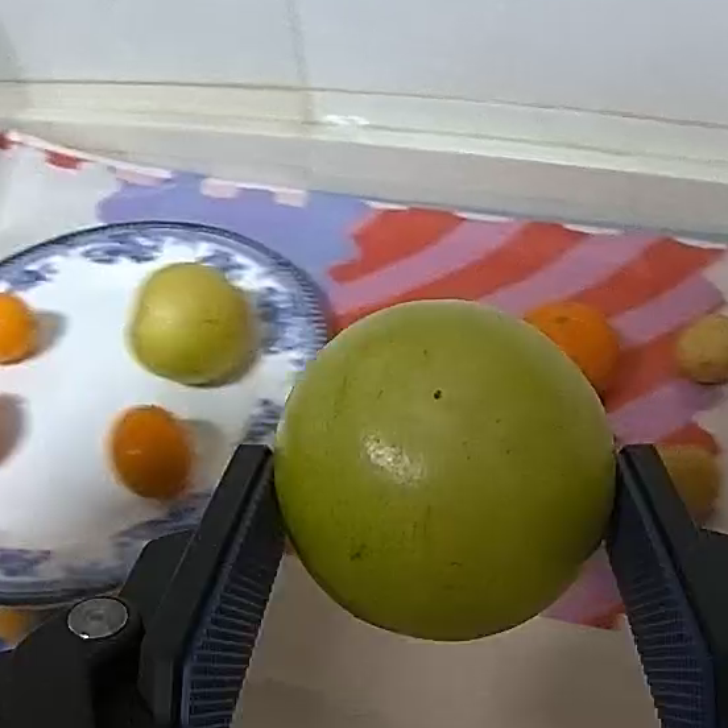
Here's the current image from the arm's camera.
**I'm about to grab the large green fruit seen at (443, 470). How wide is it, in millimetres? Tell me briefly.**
Approximately 46 millimetres.

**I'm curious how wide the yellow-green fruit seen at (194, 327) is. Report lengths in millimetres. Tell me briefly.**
Looks like 51 millimetres.

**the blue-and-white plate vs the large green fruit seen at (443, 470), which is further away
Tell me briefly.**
Looks like the blue-and-white plate.

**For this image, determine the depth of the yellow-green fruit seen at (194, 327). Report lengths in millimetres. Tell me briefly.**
Close to 301 millimetres.

